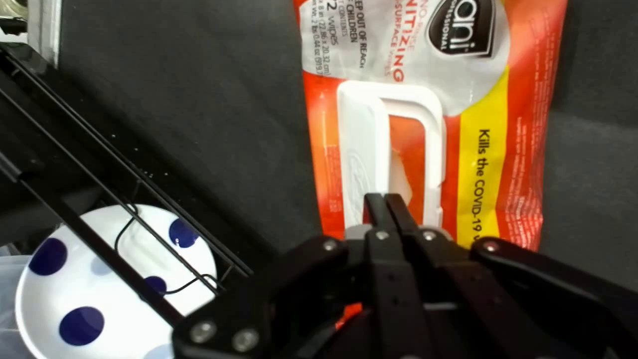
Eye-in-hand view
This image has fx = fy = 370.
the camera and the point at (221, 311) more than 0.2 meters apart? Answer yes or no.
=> No.
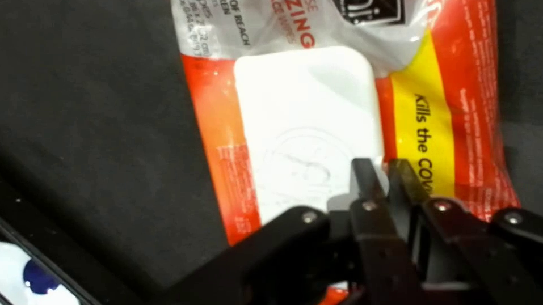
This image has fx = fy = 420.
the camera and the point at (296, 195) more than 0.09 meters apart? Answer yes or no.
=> Yes.
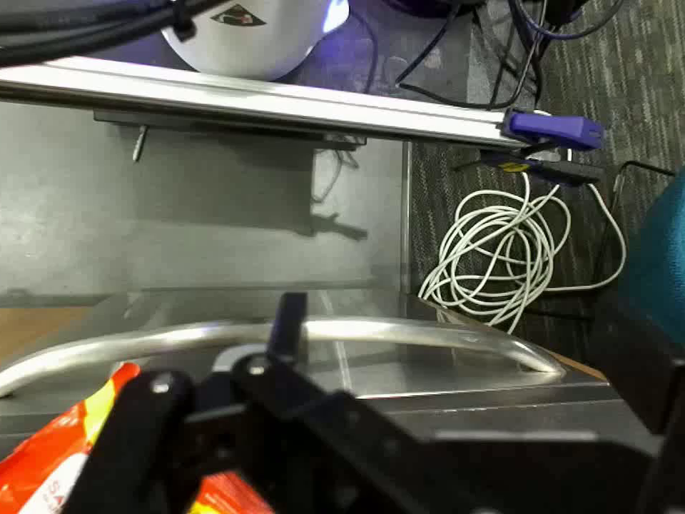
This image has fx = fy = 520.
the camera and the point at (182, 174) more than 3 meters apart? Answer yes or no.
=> No.
